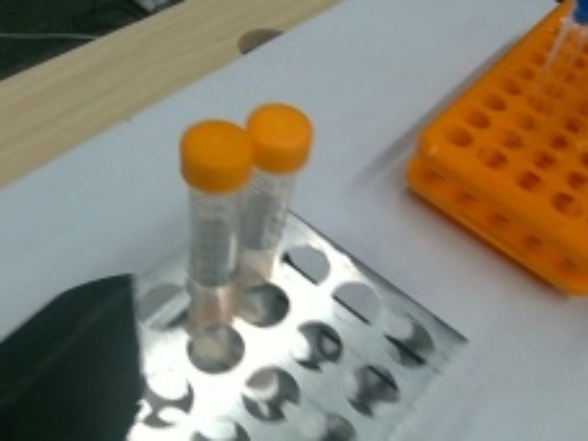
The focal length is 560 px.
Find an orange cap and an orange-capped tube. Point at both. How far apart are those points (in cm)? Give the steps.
Orange cap: at (217, 148), depth ≈ 15.7 cm
Orange-capped tube: at (279, 125), depth ≈ 16.9 cm
Gap in the image plane ≈ 1.9 cm
Depth gap = 16.9 − 15.7 = 1.2 cm
Total distance = √(gap in the image plane² + depth gap²) = √(1.9² + 1.2²) = 2.2 cm
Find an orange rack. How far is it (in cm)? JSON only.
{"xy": [545, 174], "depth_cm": 30.1}
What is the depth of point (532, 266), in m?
0.306
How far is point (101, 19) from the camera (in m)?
1.458
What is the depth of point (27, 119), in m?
0.350
